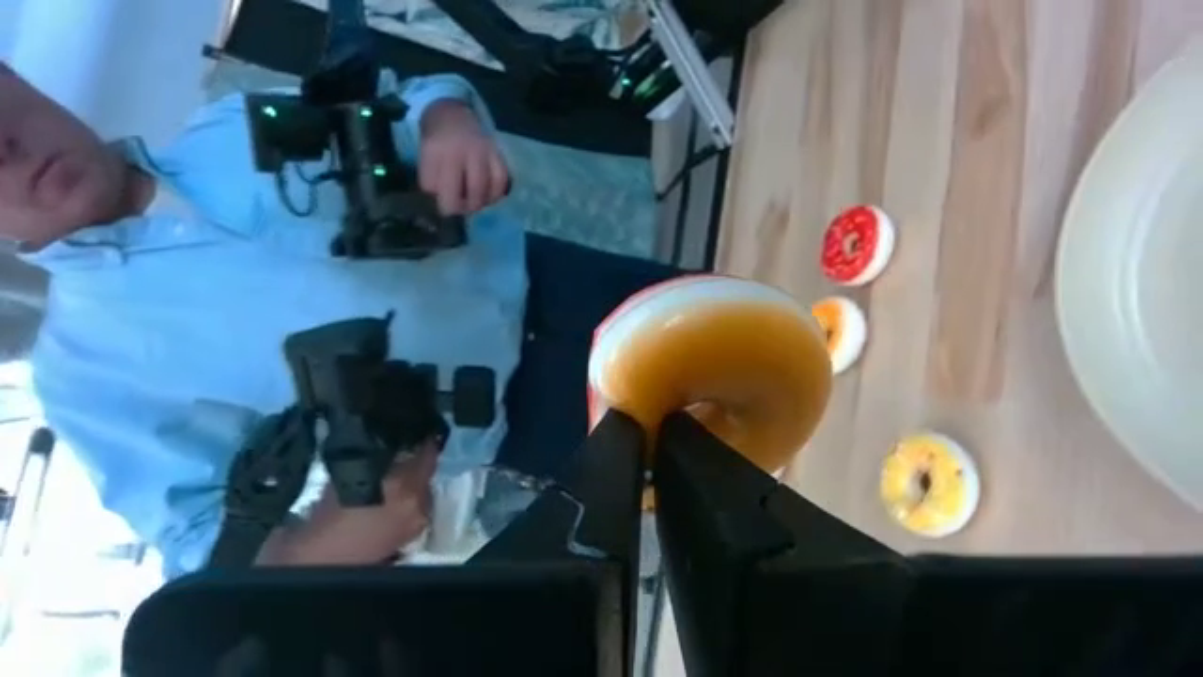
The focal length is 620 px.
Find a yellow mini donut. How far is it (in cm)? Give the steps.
Position in the image: (929, 472)
Endpoints: (908, 529), (951, 441)
Apparent span = sqrt((951 - 908)^2 + (529 - 441)^2) = 98 px
Actual span ≈ 4.7 cm
Distance from the camera = focal length * actual span / apparent span = 620 * 4.7 / 98 = 29.7 cm
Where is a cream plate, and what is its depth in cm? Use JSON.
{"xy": [1130, 251], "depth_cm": 23.9}
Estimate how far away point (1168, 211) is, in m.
0.232
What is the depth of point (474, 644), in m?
0.036
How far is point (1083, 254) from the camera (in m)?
0.246
